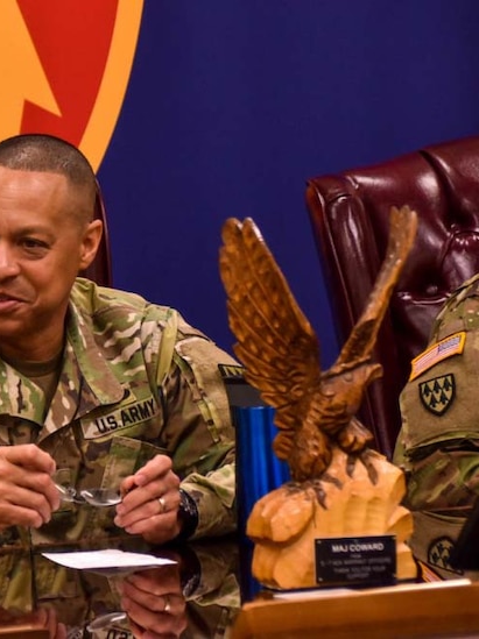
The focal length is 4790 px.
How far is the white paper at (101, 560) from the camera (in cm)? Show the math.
Opposite edges: (48, 560), (172, 560)
True span ≈ 14.2 cm
Span in the image = 172 - 48 = 124 px
Distance from the camera = focal length × true span / span in the image = 4790 × 14.2 / 124 = 548.5 cm
